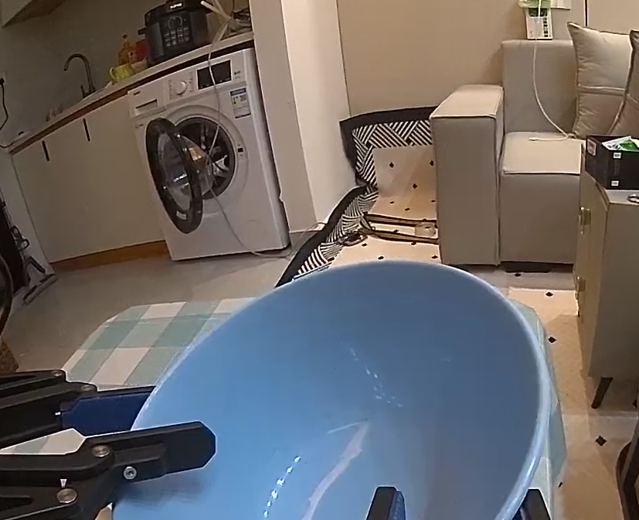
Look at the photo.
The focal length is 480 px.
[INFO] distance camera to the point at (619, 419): 809 millimeters
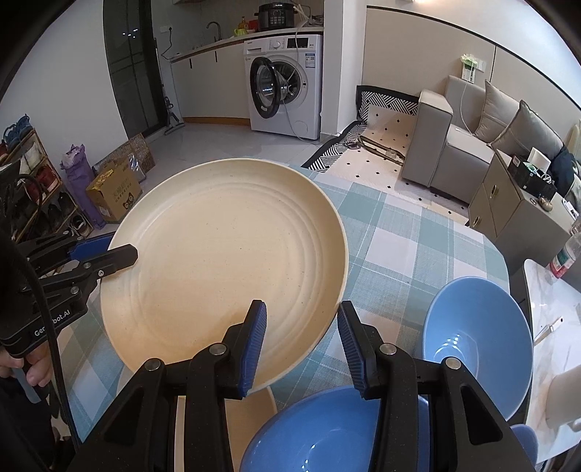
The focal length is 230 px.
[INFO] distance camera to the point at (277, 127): 1614 millimeters
